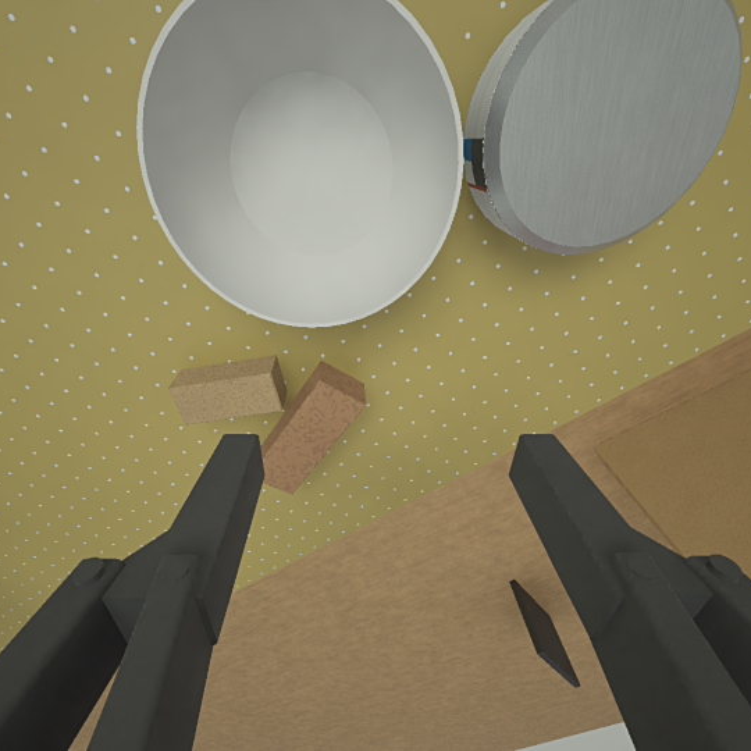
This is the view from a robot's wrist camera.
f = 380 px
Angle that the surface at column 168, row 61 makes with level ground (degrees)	82
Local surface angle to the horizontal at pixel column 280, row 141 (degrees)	0
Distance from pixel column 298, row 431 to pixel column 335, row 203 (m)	0.116
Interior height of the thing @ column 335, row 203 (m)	0.038
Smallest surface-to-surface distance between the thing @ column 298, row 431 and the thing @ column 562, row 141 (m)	0.104
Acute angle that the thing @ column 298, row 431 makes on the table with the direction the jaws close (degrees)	57
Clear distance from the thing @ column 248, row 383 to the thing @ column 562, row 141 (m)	0.122
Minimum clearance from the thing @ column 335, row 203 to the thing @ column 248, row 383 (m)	0.042
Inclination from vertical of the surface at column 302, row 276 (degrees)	35
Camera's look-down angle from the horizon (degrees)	58
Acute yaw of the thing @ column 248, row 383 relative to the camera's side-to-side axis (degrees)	7
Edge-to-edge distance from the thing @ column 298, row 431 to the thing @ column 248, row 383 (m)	0.006
